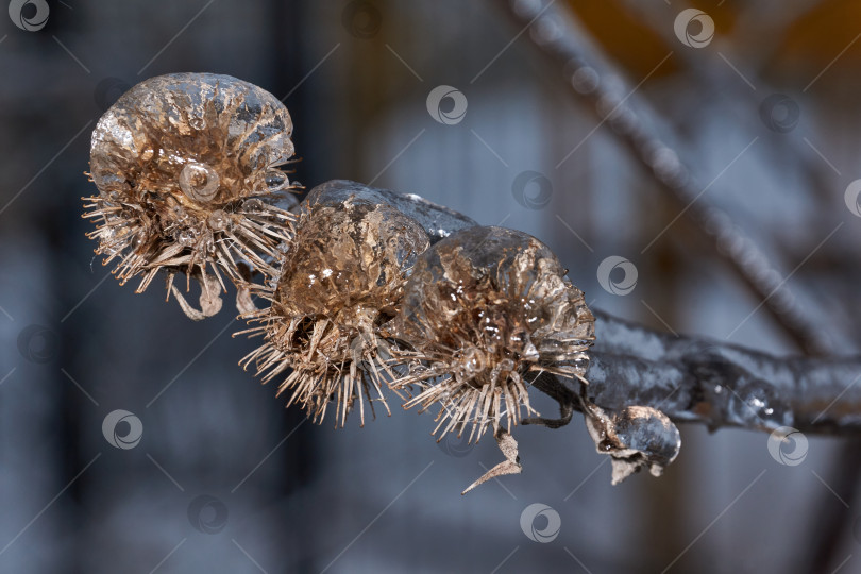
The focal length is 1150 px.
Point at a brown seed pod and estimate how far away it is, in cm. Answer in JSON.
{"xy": [190, 180], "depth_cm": 12.9}
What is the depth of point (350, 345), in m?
0.131
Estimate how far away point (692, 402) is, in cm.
17.2
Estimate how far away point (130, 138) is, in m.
0.133
